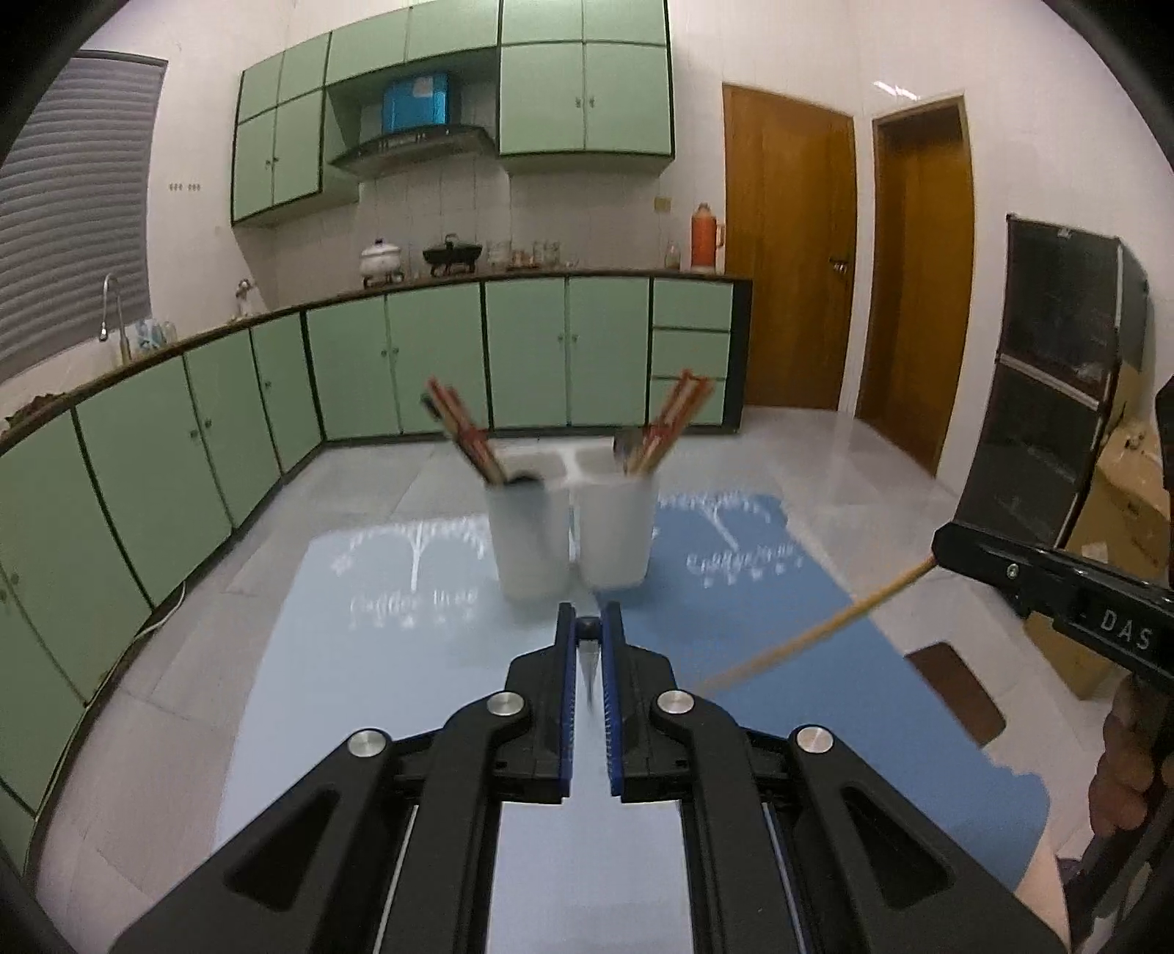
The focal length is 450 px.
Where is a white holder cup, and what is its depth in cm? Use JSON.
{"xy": [527, 514], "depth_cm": 35.7}
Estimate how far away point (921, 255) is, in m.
1.723
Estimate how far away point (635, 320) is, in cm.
184.4
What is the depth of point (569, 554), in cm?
43.8
